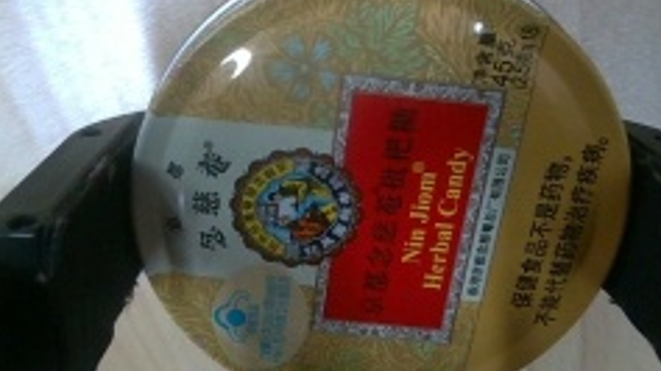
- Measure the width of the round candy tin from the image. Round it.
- 0.06 m
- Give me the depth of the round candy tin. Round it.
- 0.08 m
